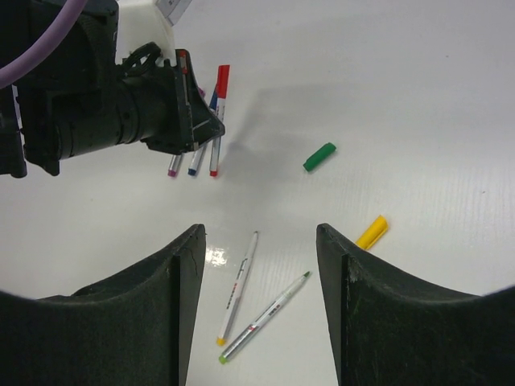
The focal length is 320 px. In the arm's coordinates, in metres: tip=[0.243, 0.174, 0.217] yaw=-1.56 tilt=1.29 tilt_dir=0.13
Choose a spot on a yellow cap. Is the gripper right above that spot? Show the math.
Yellow cap: at (372, 232)
Where the gripper would land: (337, 279)
Error right in the picture ≈ 0.040 m
Error up in the picture ≈ 0.044 m
Picture right, in the arm's axes = (cos(yaw), sin(yaw)) = (cos(-1.56), sin(-1.56)) = (0.011, -1.000)
Picture up, in the arm's axes = (-sin(yaw), cos(yaw)) = (1.000, 0.011)
Move = error right · picture right + error up · picture up = 0.040 · (0.011, -1.000) + 0.044 · (1.000, 0.011) = (0.044, -0.040) m
Target = tip + move = (0.243, 0.174) + (0.044, -0.040) = (0.287, 0.134) m
Length of the move = √(0.044² + (-0.040)²) = 0.059 m
Lined up (within 0.02 m)? 0.059 ≥ 0.02, so no
